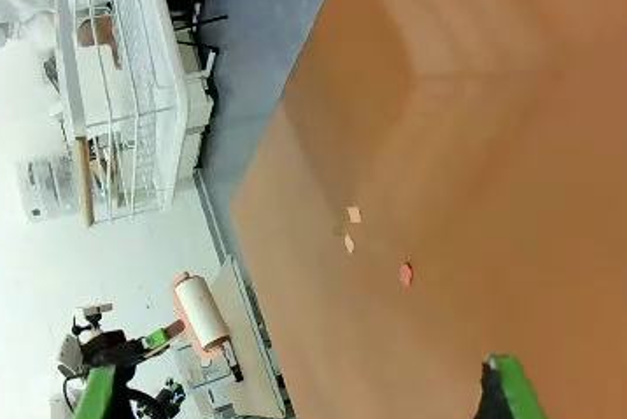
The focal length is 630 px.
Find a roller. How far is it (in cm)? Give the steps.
Location: (195, 305)
Opposite edges: (181, 275), (218, 356)
Size in the image = √((218 - 181)² + (356 - 275)²) = 89 px
Actual size ≈ 13.7 cm
Distance from the camera = focal length · actual size / size in the image = 630 · 13.7 / 89 = 97.0 cm
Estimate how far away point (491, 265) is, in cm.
53.4
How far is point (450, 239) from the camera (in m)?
0.589
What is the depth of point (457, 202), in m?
0.564
